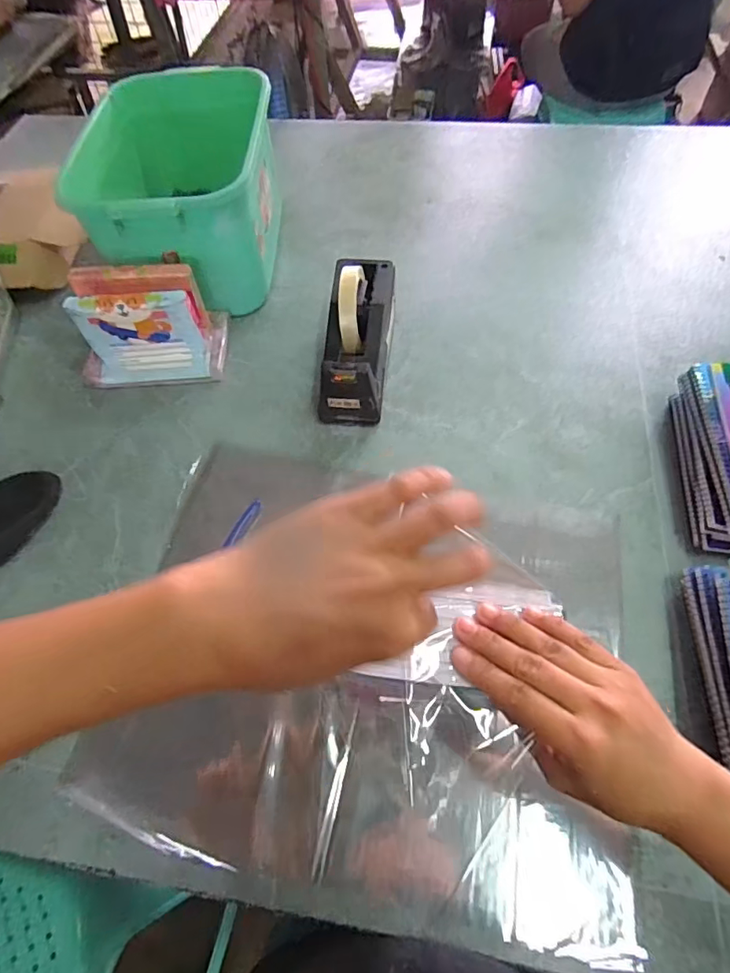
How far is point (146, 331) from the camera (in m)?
0.62
